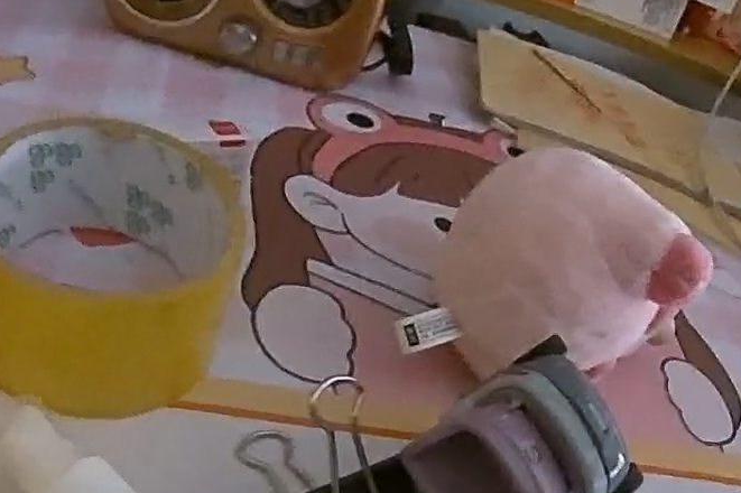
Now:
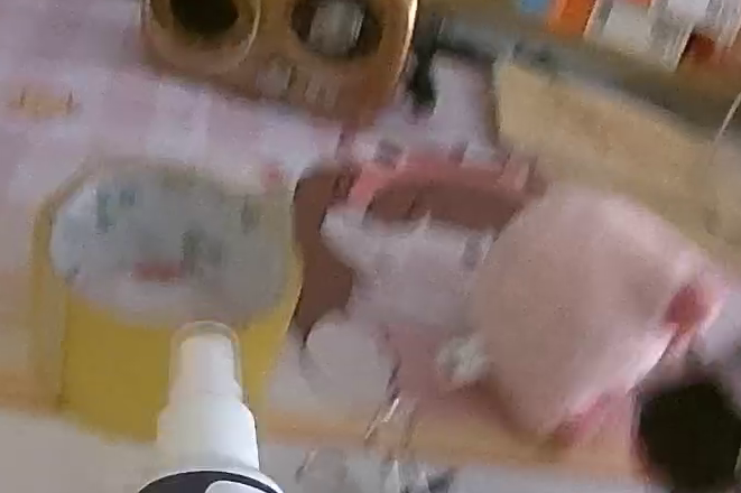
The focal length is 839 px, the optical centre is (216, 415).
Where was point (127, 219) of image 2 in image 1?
[64, 178]
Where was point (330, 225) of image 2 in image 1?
[291, 194]
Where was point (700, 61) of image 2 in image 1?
[694, 36]
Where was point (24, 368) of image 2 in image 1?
out of view
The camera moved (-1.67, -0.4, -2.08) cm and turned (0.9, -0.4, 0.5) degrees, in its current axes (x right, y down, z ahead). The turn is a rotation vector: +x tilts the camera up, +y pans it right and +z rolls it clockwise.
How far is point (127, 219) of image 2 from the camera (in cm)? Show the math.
Match in image 1: (64, 178)
Lens distortion: too large to triangulate
Depth by eye ≈ 28.6 cm
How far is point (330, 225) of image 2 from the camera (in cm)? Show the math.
Match in image 1: (291, 194)
Lens distortion: small
Corrected for the turn = (291, 194) rotated by (-0.9, 0.4, -0.5) degrees = (295, 207)
Disparity in x = 295 - 330 = -35 px
Pixels from centre = 295 - 216 = 79 px
Depth = (focal length · move right - pixels from centre · move ahead) / disparity = (839 · (-1.67) - 79 · (-2.08)) / (-35) = (-1401.13 - (-164.32)) / (-35) = -1236.81 / (-35) = 35.3 cm
